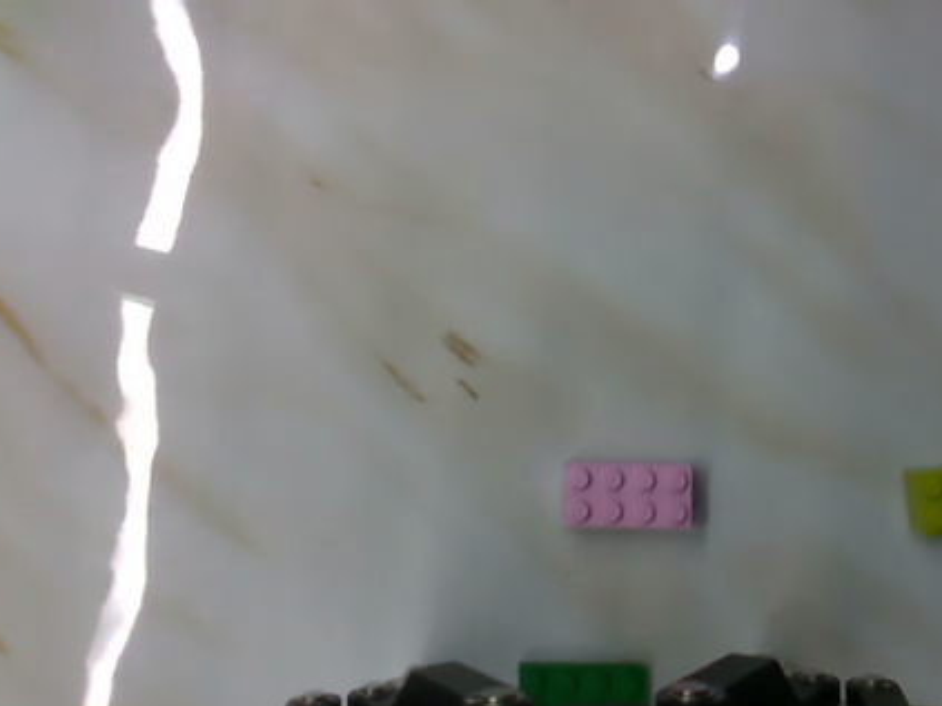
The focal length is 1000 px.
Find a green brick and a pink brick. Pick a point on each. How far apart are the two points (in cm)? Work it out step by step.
Green brick: pixel (582, 684), depth ≈ 25.3 cm
Pink brick: pixel (633, 495), depth ≈ 24.9 cm
Difference in the image plane ≈ 5.0 cm
Depth difference = 25.3 - 24.9 = 0.4 cm
Straight-line distance = sqrt(difference in the image plane^2 + depth difference^2) = sqrt(5.0^2 + 0.4^2) = 5.0 cm
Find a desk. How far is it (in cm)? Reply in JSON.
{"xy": [339, 335], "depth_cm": 25.8}
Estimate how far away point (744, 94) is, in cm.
26.1
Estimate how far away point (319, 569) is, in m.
0.256
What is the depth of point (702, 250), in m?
0.260
